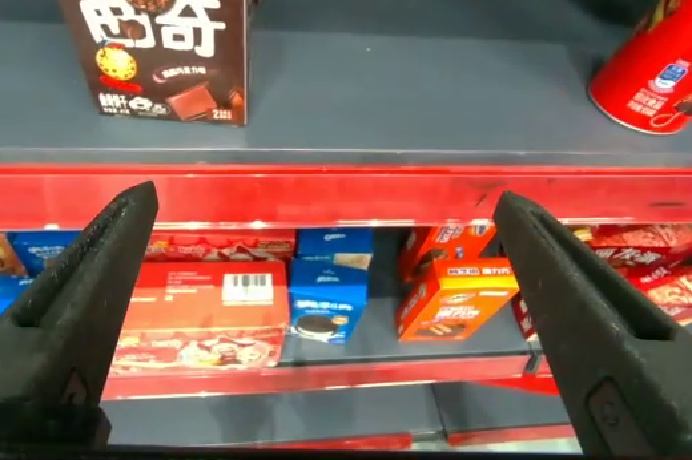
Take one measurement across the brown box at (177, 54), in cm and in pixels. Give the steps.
Physical span ≈ 8.8 cm
Edge pixels: (79, 54), (249, 54)
Span in pixels = 249 − 79 = 170 px
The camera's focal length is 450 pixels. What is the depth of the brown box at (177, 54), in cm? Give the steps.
Depth = focal length × physical span ÷ span in pixels = 450 × 8.8 ÷ 170 = 23.3 cm
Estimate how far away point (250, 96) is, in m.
0.287
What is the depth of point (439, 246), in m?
0.616
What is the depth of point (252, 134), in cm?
26.4
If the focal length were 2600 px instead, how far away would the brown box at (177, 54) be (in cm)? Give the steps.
Depth = focal length × physical span ÷ span in pixels = 2600 × 8.8 ÷ 170 = 134.6 cm
